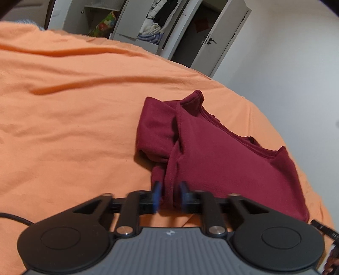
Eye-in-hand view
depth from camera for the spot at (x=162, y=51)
~2.47 m
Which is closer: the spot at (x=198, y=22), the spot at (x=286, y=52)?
The spot at (x=286, y=52)
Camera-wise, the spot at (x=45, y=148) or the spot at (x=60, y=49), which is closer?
The spot at (x=45, y=148)
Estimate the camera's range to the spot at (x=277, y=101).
~1.75 m
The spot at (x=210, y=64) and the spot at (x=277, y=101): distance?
~1.38 m
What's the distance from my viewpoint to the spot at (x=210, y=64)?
~2.51 m
